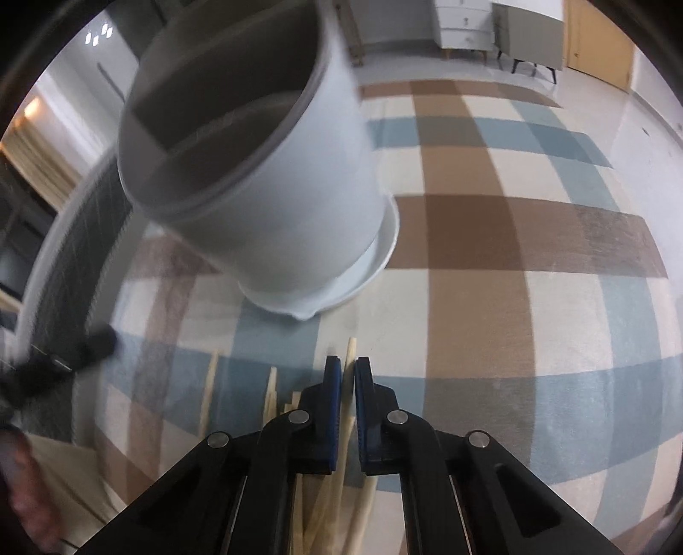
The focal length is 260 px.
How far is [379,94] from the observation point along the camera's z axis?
0.269 meters

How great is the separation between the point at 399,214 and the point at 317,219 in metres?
0.098

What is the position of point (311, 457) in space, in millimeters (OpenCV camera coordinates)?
(-11, 46, 65)

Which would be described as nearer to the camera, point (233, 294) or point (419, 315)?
point (419, 315)

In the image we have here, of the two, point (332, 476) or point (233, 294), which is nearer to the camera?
point (332, 476)

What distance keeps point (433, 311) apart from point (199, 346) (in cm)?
16.7

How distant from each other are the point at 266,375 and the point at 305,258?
84 millimetres

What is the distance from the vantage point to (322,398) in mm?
89

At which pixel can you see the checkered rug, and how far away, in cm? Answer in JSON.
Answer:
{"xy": [512, 255], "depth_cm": 14.2}

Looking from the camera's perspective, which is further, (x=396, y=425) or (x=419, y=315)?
(x=419, y=315)

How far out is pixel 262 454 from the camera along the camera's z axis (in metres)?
0.061

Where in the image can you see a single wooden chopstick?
[350,354]

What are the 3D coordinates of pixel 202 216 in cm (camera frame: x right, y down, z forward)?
(-4.6, -2.6, 7.2)

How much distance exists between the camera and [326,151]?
3.01 inches

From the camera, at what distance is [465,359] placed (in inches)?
5.01

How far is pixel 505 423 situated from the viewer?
0.351ft

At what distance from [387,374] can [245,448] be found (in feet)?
0.286

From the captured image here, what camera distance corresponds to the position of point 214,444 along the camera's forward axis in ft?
0.200

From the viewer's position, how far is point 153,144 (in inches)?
3.63
